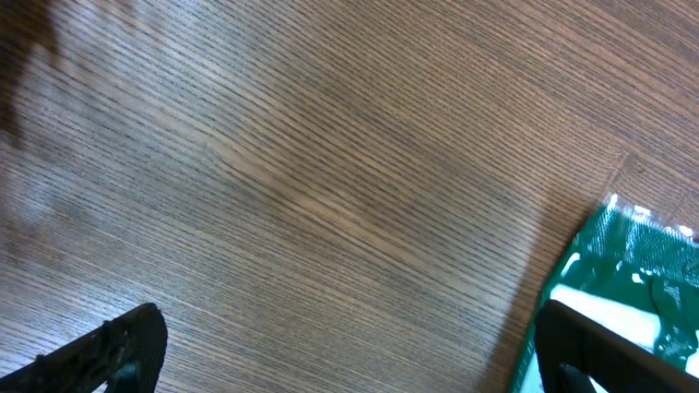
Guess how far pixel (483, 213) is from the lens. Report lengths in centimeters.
I'd say 16.0 cm.
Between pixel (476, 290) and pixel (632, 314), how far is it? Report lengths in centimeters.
They're about 8.3 cm apart.
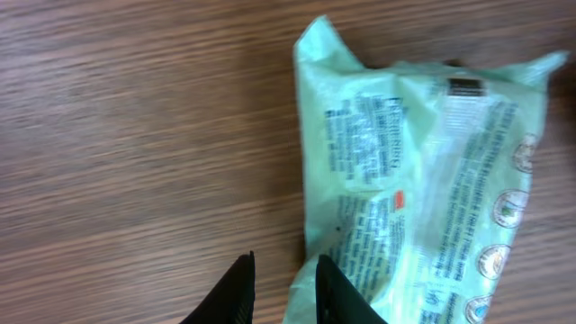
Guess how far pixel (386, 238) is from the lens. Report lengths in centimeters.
I'd say 8.6 cm.
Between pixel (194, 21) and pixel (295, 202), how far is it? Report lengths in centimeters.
They're about 7.4 cm apart.
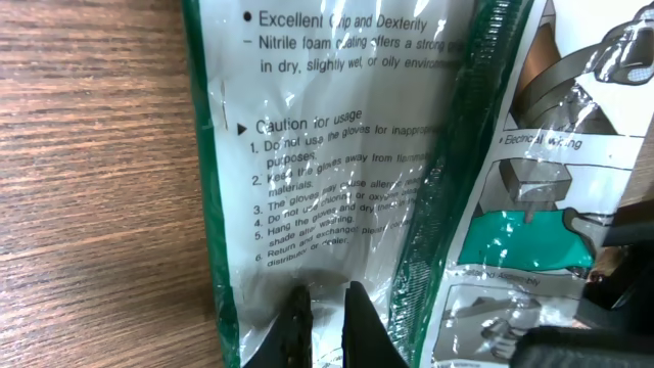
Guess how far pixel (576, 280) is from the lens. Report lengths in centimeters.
I'd say 10.9 cm.
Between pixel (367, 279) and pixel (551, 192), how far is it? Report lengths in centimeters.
They're about 6.0 cm apart.
